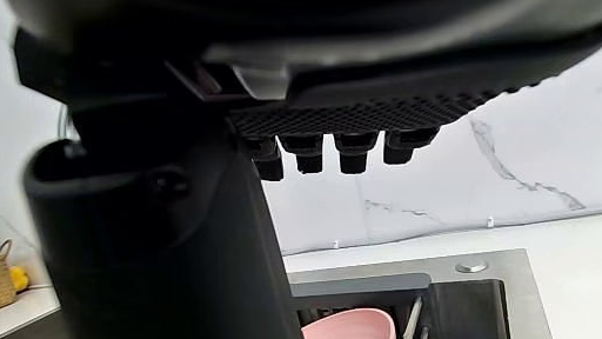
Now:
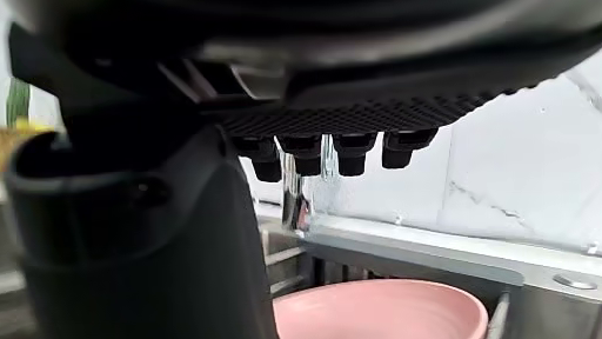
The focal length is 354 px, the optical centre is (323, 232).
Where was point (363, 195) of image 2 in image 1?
[302, 231]
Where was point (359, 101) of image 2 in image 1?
on the gripper
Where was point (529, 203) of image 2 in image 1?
[431, 200]
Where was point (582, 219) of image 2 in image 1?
[475, 201]
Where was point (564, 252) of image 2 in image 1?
[472, 231]
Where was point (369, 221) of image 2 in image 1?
[313, 253]
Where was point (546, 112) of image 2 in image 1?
hidden
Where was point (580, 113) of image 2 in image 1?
hidden
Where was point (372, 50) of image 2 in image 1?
on the gripper
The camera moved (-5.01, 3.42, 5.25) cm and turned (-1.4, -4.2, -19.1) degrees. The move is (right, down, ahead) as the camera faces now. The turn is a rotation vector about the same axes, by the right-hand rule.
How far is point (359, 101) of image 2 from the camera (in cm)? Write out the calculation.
Same point in image 1: it moves with the camera, so can't triangulate
Depth ≈ 6.6 cm
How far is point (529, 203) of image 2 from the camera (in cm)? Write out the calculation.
Same point in image 1: (431, 200)
Lens distortion: small
With the camera's turn undone = (431, 200) rotated by (1.4, 4.2, 19.1) degrees = (466, 233)
Shift in x = 466 - 529 = -63 px
Pixels from centre = 466 - 323 = 143 px
Depth = (focal length · move right - pixels from centre · move ahead) / shift = (354 · (-5.01) - 143 · 5.25) / (-63) = (-1773.54 - 750.75) / (-63) = -2524.29 / (-63) = 40.1 cm
